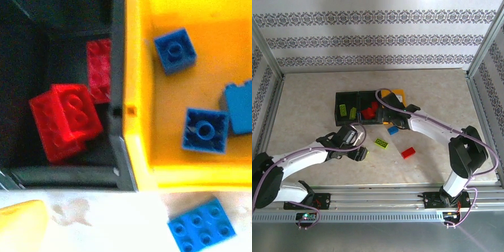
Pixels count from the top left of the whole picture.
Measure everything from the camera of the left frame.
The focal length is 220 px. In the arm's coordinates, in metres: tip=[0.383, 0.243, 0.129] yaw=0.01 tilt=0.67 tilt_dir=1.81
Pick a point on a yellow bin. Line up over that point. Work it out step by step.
Yellow bin: pixel (138, 103)
Going straight down, the gripper lands at: (168, 193)
Offset right in the image ≈ -0.013 m
Offset up in the image ≈ 0.060 m
Image right, in the arm's axes = (cos(yaw), sin(yaw)) = (cos(0.01), sin(0.01)) = (1.000, 0.010)
Image up, in the arm's axes = (-sin(yaw), cos(yaw)) = (-0.010, 1.000)
Move = offset right · image right + offset up · image up = -0.013 · (1.000, 0.010) + 0.060 · (-0.010, 1.000) = (-0.014, 0.060) m
New position = tip + move = (0.383, 0.243) + (-0.014, 0.060) = (0.369, 0.303) m
Length of the move = √((-0.014)² + 0.060²) = 0.062 m
Lined up to begin with (within 0.02 m)? 0.062 ≥ 0.02, so no
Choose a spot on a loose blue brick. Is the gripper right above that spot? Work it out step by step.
Loose blue brick: pixel (201, 234)
Going straight down, the gripper lands at: (168, 193)
Offset right in the image ≈ 0.025 m
Offset up in the image ≈ -0.033 m
Image right, in the arm's axes = (cos(yaw), sin(yaw)) = (cos(0.01), sin(0.01)) = (1.000, 0.010)
Image up, in the arm's axes = (-sin(yaw), cos(yaw)) = (-0.010, 1.000)
Move = offset right · image right + offset up · image up = 0.025 · (1.000, 0.010) + (-0.033) · (-0.010, 1.000) = (0.025, -0.033) m
New position = tip + move = (0.383, 0.243) + (0.025, -0.033) = (0.408, 0.210) m
Length of the move = √(0.025² + (-0.033)²) = 0.041 m
Lined up (within 0.02 m)? 0.041 ≥ 0.02, so no
